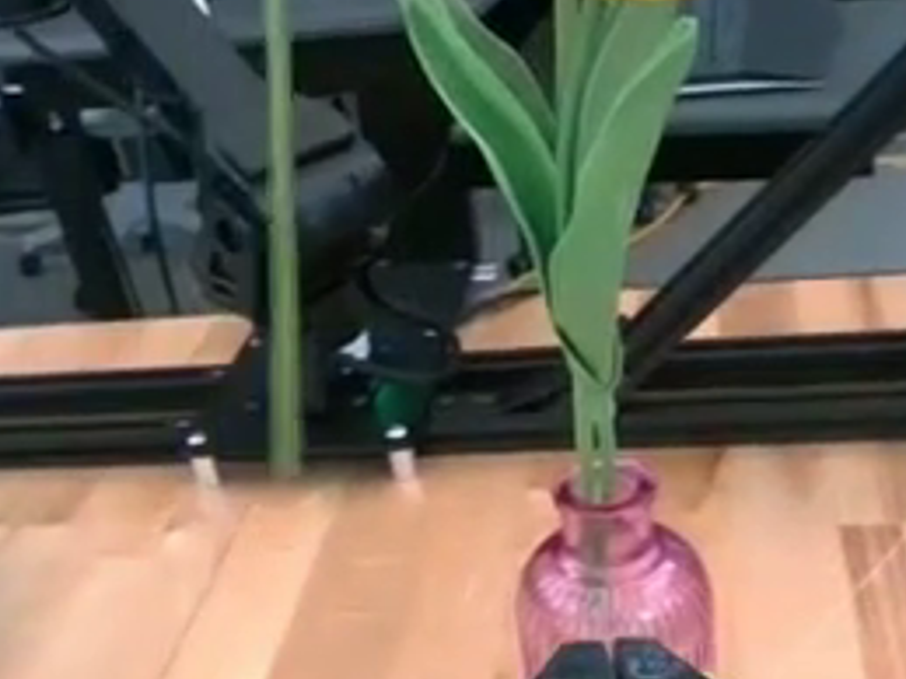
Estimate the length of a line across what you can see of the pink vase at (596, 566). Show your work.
True size ≈ 5.3 cm
Opposite edges: (523, 571), (701, 561)
Size in pixels = √((701 − 523)² + (571 − 561)²) = 178 px
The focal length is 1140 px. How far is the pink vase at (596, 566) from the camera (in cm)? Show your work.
Distance = focal length × true size ÷ size in pixels = 1140 × 5.3 ÷ 178 = 33.9 cm
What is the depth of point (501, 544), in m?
0.52
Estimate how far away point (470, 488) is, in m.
0.56
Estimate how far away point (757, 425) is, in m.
0.55
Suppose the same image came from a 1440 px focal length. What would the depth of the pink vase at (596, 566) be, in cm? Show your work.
Distance = focal length × true size ÷ size in pixels = 1440 × 5.3 ÷ 178 = 42.9 cm
